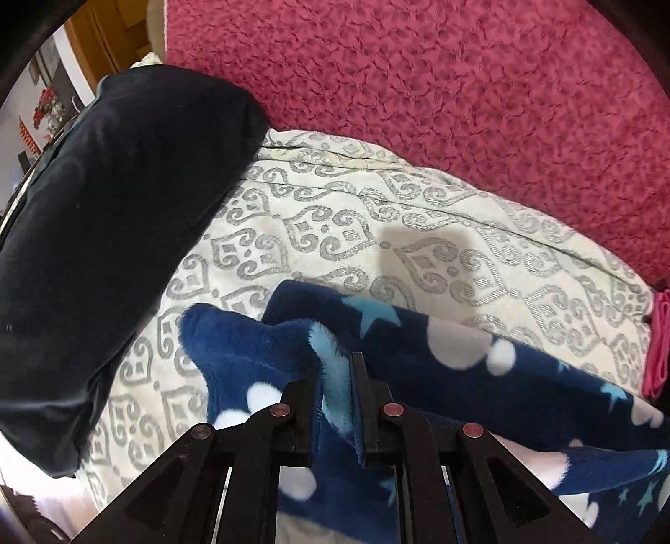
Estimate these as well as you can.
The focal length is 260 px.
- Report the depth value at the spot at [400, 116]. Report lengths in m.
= 0.250
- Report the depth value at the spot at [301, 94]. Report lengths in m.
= 0.269
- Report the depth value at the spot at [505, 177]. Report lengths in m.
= 0.243
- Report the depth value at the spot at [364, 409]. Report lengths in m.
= 0.078
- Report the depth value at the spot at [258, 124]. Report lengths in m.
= 0.306
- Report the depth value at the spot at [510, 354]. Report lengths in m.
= 0.181
